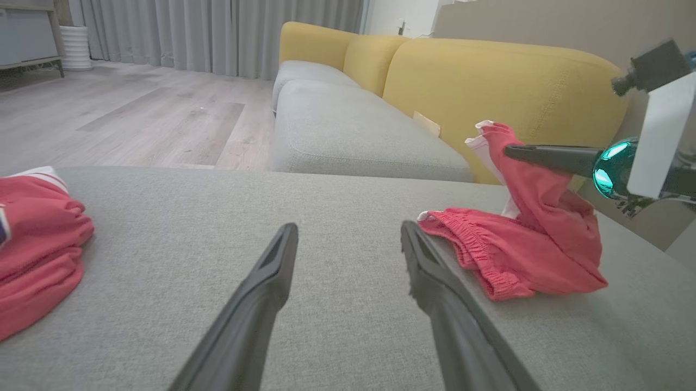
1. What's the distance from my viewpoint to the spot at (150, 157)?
Roughly 1174 millimeters
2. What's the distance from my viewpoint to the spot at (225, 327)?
Roughly 62 millimeters
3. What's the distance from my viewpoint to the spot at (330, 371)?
Roughly 184 millimeters
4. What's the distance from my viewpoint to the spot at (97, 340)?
Roughly 171 millimeters
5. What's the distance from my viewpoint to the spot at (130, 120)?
Roughly 1512 millimeters
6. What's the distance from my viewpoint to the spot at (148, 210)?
Roughly 291 millimeters
